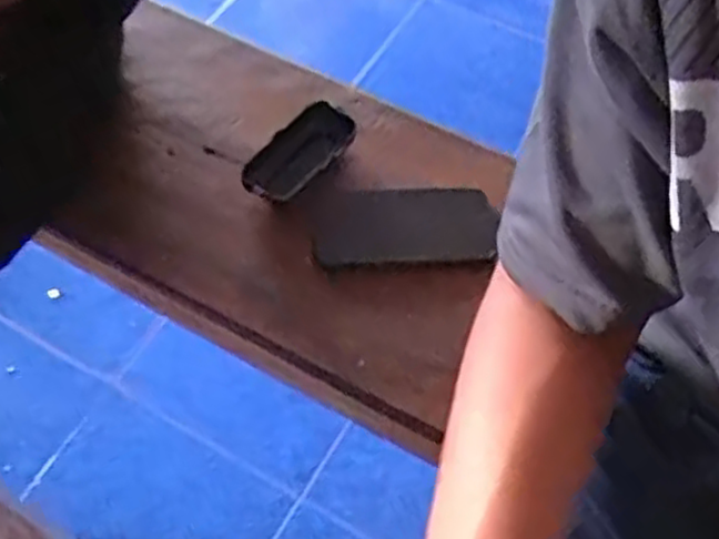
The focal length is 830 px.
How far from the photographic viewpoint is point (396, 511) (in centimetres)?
102.1

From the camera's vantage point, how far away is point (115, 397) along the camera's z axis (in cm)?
108.4

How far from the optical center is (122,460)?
3.404 feet

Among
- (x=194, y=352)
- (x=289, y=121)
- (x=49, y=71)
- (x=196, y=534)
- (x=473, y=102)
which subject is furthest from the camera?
(x=473, y=102)

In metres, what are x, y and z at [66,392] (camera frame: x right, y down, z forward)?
(-0.387, 0.162, 1.079)

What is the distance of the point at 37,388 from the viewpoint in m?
1.078

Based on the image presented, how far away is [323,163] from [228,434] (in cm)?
51.0

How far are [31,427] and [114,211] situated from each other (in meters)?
0.521

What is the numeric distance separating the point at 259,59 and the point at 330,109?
0.112m

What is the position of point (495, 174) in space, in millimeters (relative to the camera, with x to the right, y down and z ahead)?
(114, -80, 703)

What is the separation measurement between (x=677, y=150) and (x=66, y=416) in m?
0.959

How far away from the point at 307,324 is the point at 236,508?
1.527 ft

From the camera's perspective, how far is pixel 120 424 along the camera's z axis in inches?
41.98

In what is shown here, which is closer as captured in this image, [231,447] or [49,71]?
[49,71]

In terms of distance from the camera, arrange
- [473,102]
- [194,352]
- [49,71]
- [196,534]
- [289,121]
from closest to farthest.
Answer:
[49,71], [289,121], [196,534], [194,352], [473,102]

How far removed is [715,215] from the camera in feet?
1.011

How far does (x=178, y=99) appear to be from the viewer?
77.1 cm

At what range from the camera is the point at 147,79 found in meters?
0.769

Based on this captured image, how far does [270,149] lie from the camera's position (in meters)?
0.696

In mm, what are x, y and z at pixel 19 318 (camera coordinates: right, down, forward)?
(-462, 67, 1109)

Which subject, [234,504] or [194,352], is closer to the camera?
[234,504]

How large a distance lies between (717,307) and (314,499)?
0.780 m

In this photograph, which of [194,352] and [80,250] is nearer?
[80,250]
